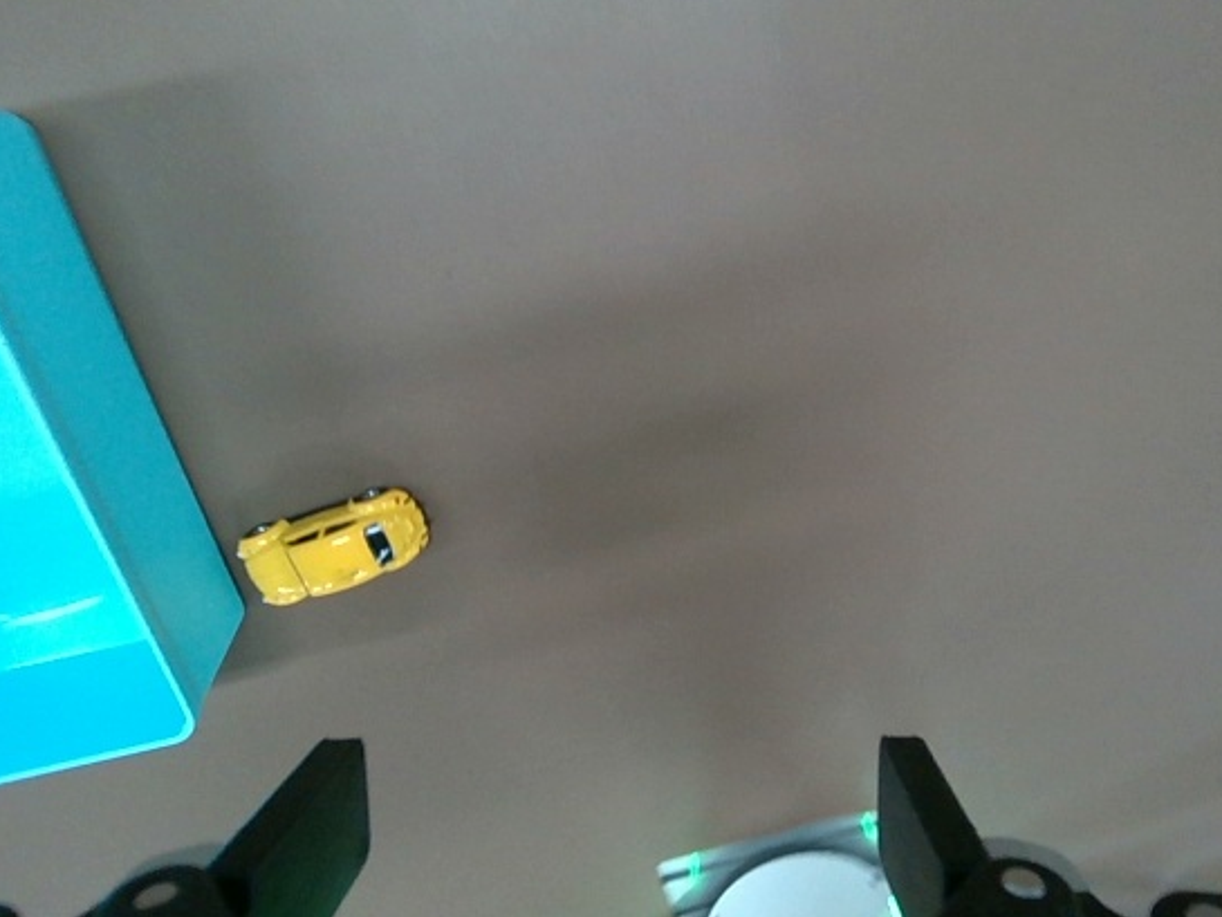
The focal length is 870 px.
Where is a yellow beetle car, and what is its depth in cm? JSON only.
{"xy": [326, 550], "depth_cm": 48.3}
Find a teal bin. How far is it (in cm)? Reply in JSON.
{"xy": [97, 599], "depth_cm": 50.9}
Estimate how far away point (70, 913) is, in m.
0.598
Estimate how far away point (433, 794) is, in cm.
59.1
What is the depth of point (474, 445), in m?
0.500
